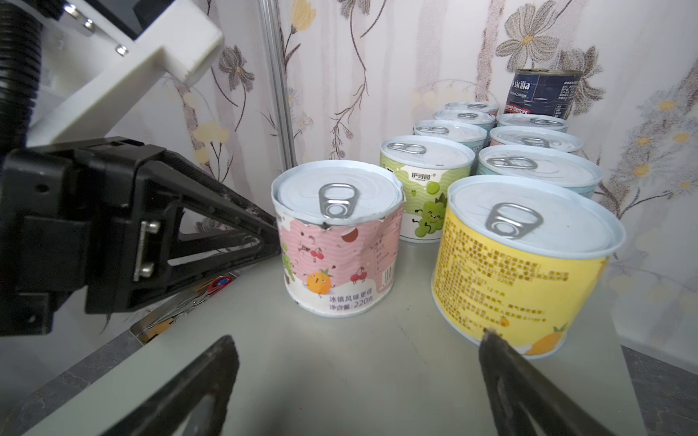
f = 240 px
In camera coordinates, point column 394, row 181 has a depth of 150 millimeters.
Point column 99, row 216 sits 101 millimeters from the camera.
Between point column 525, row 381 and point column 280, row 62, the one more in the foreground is point column 525, row 381.
